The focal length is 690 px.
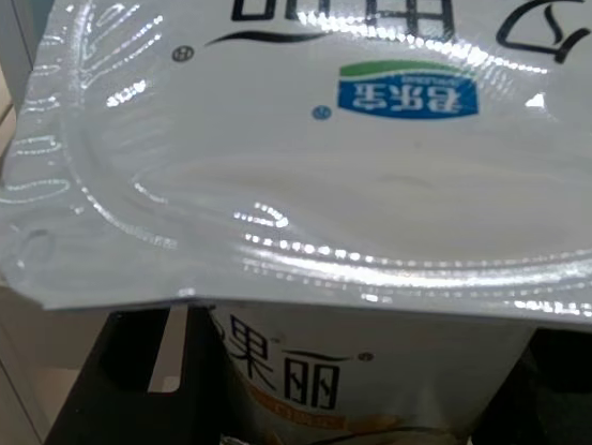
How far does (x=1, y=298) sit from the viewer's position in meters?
0.407

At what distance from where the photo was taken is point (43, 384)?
52.5 centimetres

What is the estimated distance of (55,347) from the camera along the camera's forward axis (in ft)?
1.502

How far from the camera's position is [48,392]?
53.5 cm
